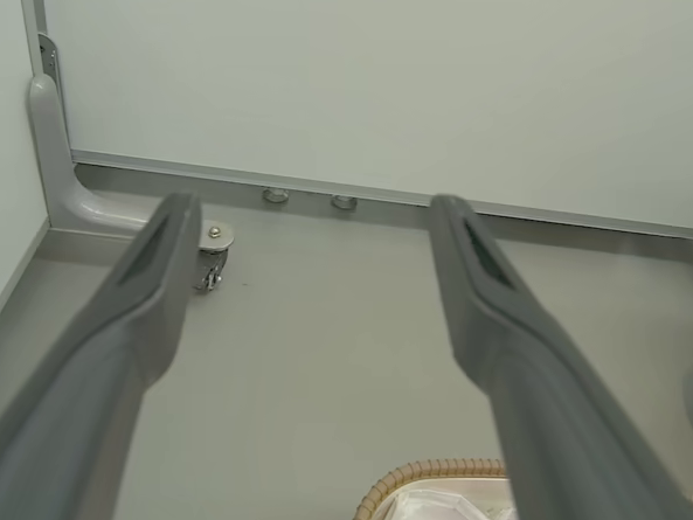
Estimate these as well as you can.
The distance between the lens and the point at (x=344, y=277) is 0.764 metres.
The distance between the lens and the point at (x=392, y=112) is 0.697 metres.
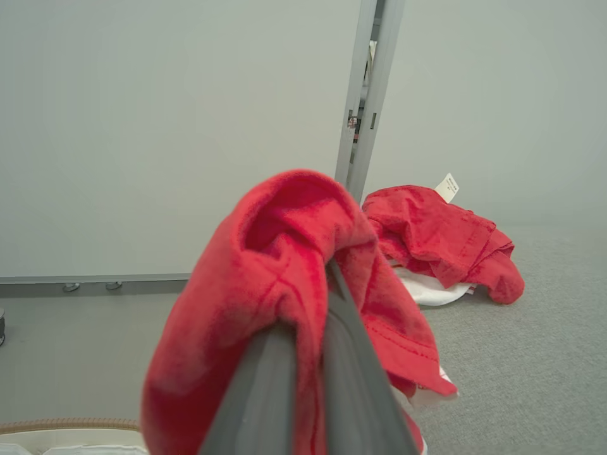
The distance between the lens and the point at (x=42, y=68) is 0.526 metres.
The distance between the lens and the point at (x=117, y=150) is 0.619 metres.
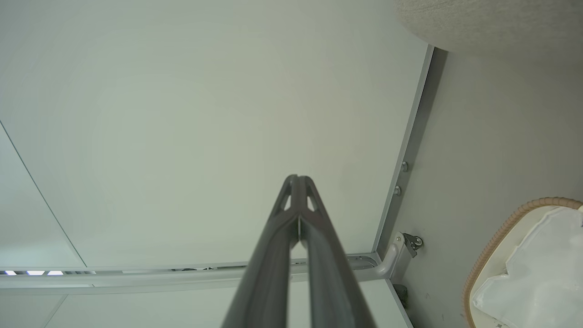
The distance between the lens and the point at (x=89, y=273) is 0.812 metres.
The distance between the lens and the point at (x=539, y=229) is 0.308 metres.
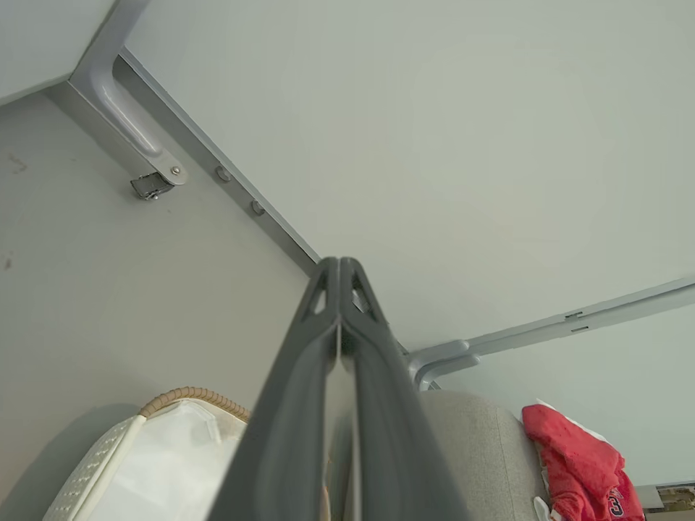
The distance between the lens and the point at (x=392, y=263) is 0.774 metres.
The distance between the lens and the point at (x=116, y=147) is 0.558 metres.
